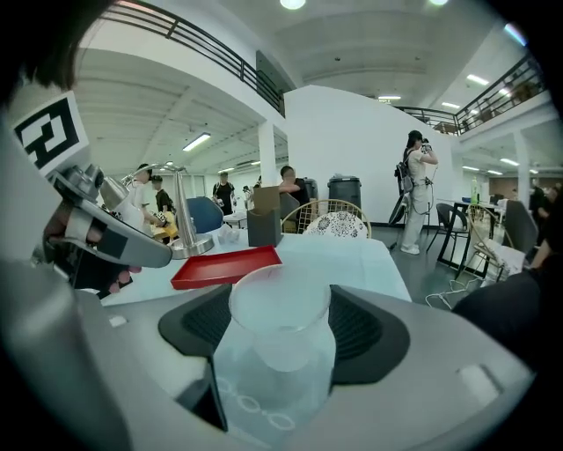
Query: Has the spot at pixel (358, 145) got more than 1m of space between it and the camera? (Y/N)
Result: Y
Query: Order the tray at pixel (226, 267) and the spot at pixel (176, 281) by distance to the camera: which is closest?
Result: the spot at pixel (176, 281)
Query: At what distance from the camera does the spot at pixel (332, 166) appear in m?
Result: around 2.67m
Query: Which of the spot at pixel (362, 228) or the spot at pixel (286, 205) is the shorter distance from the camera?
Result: the spot at pixel (362, 228)
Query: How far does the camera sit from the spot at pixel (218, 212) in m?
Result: around 1.21m
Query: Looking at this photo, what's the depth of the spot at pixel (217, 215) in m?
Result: around 1.19m
